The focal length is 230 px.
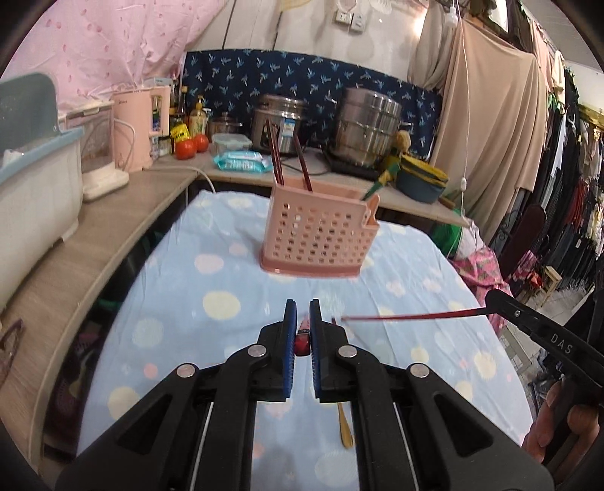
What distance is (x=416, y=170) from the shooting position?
80.0 centimetres

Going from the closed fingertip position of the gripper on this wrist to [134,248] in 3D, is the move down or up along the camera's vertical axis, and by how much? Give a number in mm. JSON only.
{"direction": "up", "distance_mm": 29}

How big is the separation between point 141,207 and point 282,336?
1.423ft

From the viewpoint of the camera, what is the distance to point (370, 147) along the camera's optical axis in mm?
834

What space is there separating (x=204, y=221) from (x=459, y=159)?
1336 mm

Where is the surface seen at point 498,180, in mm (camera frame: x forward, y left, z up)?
(989, -1177, 386)

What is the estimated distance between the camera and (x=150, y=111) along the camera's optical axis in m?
0.466

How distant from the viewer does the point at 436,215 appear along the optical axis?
789 millimetres

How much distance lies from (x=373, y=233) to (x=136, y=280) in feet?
1.295

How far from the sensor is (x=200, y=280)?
320 mm

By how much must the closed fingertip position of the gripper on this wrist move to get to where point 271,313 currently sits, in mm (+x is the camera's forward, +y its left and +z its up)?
(177, 43, -60)

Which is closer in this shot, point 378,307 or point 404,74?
point 378,307

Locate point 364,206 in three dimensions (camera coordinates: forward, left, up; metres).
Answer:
(0.335, -0.092, 0.057)

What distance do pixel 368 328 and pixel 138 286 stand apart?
1.146 feet

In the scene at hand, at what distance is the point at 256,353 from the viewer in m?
0.072

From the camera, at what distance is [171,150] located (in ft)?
2.446

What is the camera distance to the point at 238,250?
39.5 centimetres

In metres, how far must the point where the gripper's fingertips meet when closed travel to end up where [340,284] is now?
0.268

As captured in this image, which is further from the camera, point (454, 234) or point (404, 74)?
point (404, 74)

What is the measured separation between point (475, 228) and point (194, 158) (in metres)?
1.394

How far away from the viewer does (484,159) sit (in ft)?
3.304

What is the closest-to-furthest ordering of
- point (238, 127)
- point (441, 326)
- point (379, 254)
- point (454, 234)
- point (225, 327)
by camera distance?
point (225, 327) < point (441, 326) < point (379, 254) < point (454, 234) < point (238, 127)

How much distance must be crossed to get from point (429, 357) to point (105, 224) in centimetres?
58.8

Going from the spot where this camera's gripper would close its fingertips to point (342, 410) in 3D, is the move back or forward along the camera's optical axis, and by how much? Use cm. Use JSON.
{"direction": "forward", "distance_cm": 8.0}

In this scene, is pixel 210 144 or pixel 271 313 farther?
pixel 210 144

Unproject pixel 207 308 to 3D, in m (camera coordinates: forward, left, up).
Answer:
(0.286, 0.129, -0.085)

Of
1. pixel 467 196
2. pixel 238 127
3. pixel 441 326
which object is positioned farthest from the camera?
pixel 467 196
